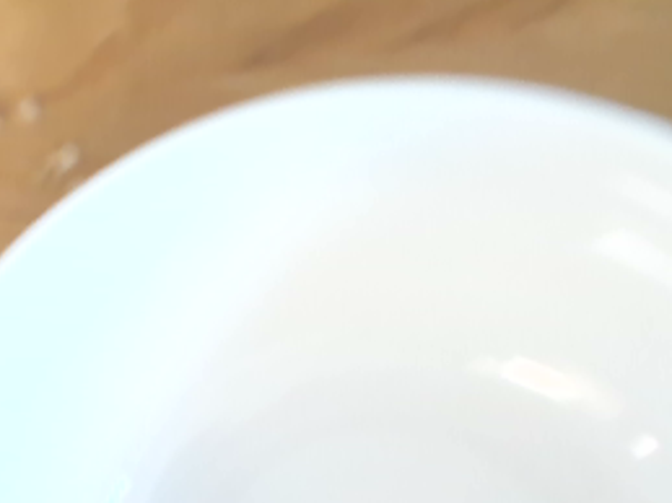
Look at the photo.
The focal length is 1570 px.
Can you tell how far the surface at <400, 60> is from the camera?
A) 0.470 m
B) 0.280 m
B

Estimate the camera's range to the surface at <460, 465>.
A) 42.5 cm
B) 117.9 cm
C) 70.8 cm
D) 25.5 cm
D

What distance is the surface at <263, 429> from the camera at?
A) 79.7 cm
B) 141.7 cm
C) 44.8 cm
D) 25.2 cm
D

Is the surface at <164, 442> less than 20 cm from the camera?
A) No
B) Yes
A

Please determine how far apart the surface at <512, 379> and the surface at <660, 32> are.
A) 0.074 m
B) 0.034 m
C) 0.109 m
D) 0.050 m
A

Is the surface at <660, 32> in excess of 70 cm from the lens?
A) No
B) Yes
A

